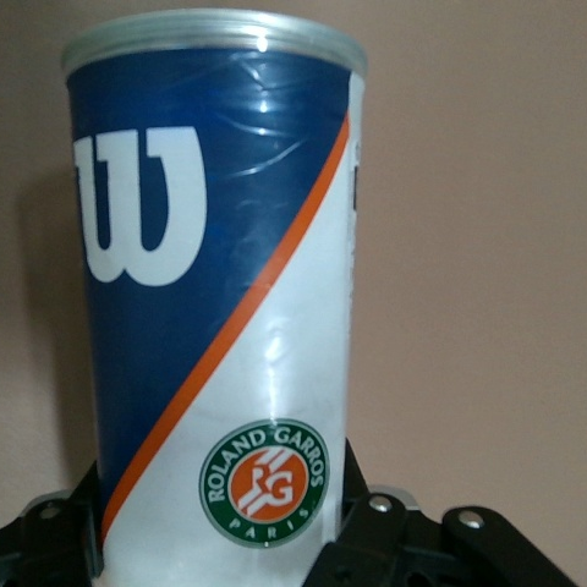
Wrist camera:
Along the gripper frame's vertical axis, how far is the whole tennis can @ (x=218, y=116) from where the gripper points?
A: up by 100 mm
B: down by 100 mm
A
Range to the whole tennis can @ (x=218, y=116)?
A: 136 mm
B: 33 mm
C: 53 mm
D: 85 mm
D
